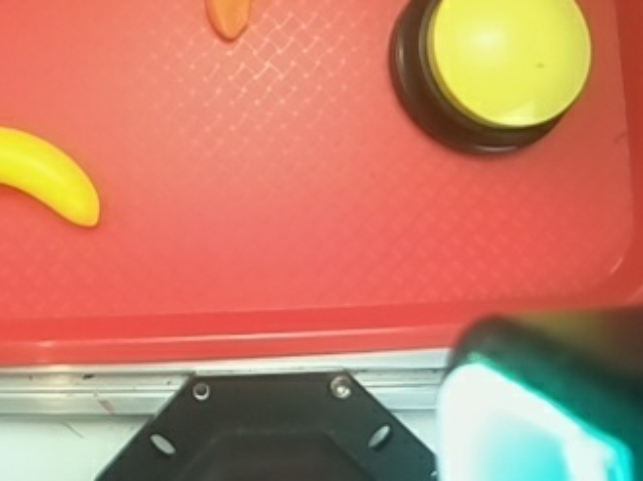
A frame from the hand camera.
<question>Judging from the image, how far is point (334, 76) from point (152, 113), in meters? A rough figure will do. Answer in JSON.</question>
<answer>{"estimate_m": 0.08}</answer>
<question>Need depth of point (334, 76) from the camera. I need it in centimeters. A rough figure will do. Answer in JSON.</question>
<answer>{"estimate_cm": 29}</answer>
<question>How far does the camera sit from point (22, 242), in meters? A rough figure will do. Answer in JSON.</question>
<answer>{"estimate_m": 0.26}</answer>
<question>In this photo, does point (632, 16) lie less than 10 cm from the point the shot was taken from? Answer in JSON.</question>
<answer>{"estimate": false}</answer>
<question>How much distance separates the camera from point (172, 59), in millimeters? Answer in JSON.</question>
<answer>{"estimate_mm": 276}</answer>
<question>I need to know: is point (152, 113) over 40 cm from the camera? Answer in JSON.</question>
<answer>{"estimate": false}</answer>
